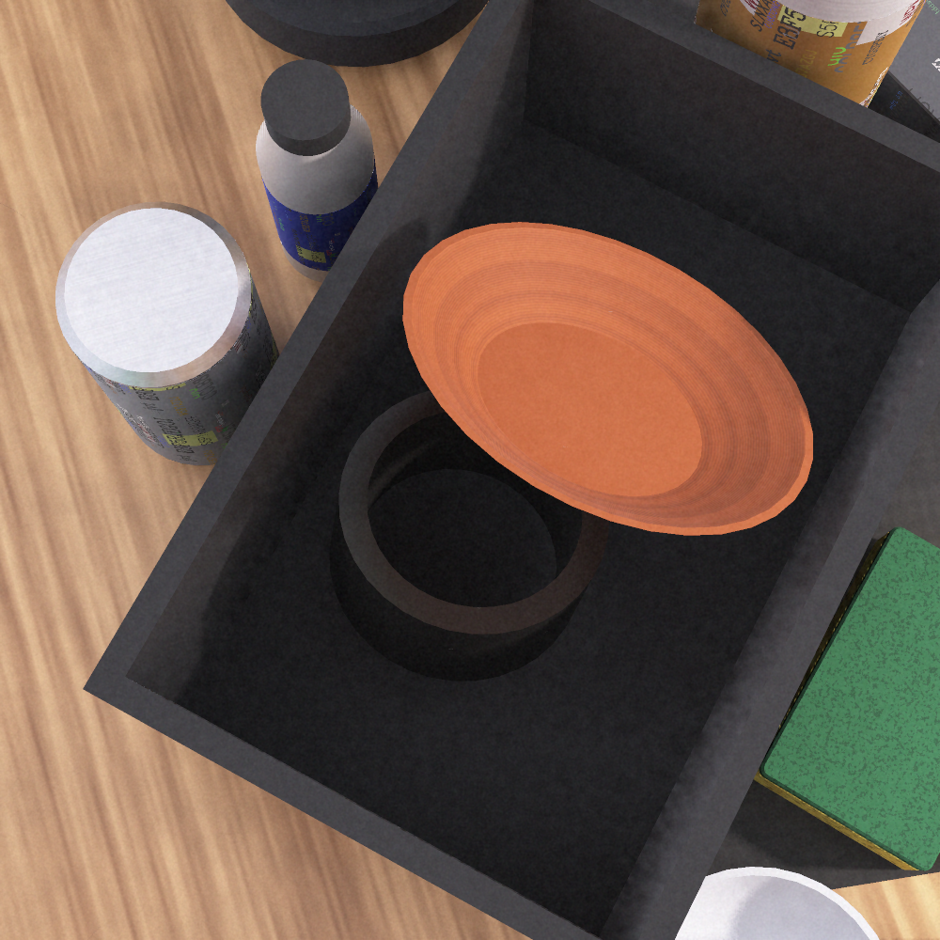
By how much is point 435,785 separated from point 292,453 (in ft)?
0.465

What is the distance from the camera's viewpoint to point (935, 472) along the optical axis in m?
0.663

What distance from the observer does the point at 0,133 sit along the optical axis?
694mm

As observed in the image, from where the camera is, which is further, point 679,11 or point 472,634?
point 679,11

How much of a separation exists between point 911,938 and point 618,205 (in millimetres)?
312

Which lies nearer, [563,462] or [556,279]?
[563,462]

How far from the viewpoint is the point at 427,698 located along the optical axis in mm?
638

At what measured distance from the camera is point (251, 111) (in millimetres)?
697

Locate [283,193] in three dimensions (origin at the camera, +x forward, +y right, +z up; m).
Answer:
(0.595, -0.067, 0.100)

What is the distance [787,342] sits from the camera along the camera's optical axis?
2.206 feet

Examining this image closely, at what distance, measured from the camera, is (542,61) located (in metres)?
0.637

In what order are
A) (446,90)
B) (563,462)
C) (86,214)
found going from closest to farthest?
(563,462), (446,90), (86,214)

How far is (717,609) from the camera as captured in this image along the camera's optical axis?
647 mm

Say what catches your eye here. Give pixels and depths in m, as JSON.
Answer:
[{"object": "bottle", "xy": [314, 163], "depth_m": 0.577}]

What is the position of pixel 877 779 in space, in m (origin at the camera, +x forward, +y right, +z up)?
(0.608, 0.151, -0.115)

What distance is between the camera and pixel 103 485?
66.0cm

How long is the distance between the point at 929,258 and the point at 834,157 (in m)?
0.064

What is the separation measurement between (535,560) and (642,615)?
0.047 m
